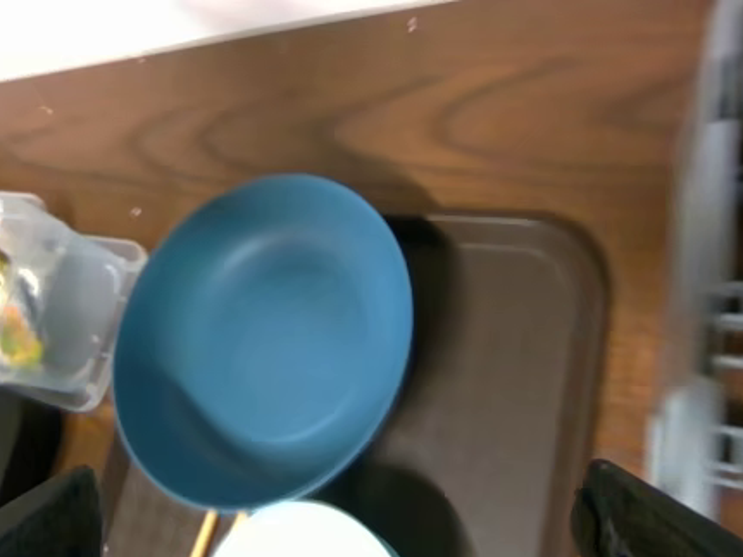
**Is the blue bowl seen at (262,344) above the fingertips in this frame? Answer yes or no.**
yes

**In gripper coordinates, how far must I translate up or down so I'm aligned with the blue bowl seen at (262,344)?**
10.5 centimetres down

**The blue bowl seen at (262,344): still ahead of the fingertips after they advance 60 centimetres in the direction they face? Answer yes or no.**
no

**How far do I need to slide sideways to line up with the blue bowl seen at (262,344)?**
4.6 centimetres left

